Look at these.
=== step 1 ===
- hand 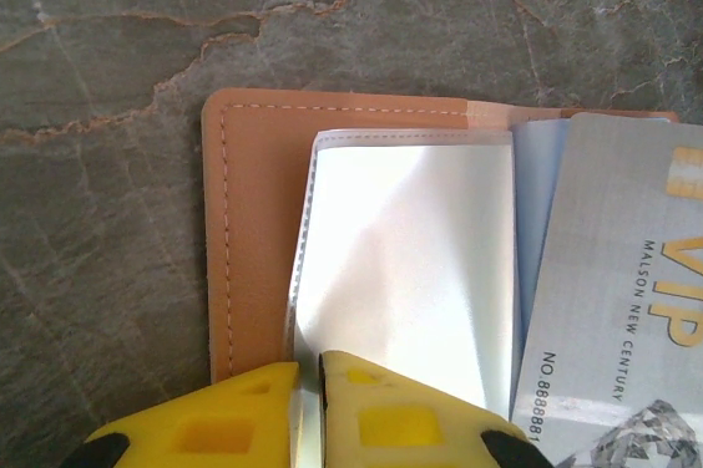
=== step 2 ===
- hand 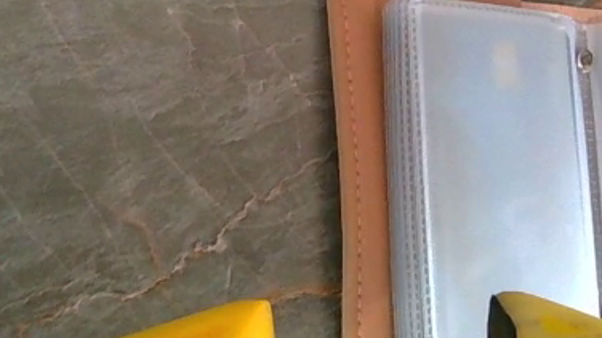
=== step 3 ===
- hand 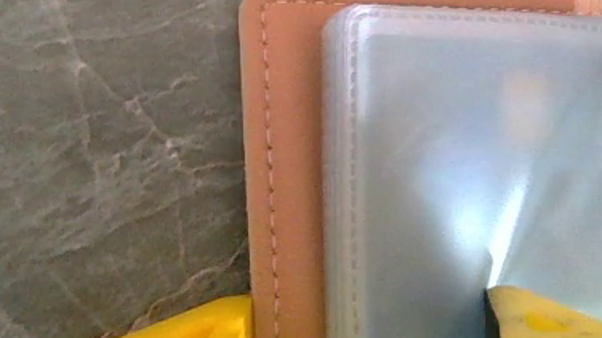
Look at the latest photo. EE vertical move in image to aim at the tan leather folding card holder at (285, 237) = up
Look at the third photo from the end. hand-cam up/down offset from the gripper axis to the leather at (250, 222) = 28 millimetres up
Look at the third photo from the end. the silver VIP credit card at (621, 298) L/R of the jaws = right
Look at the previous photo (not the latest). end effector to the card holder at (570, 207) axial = 66 millimetres
